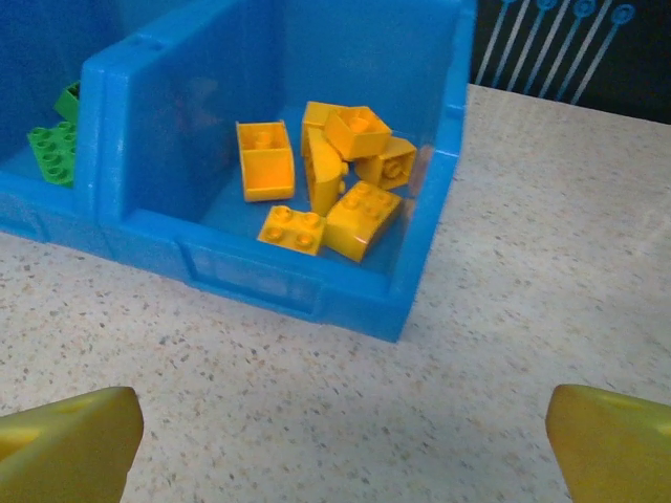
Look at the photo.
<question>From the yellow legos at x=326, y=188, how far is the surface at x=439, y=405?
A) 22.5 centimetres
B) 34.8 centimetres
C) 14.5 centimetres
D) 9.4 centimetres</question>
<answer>C</answer>
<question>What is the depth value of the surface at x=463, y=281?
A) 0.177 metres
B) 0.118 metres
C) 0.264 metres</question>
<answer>C</answer>
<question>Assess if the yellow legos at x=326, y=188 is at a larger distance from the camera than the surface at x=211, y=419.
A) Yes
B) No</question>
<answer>A</answer>
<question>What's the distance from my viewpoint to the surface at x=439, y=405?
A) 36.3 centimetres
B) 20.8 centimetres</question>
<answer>B</answer>
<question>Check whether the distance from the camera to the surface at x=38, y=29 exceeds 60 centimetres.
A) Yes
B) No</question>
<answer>B</answer>
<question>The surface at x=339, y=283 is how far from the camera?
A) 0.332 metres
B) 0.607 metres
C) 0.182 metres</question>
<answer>C</answer>
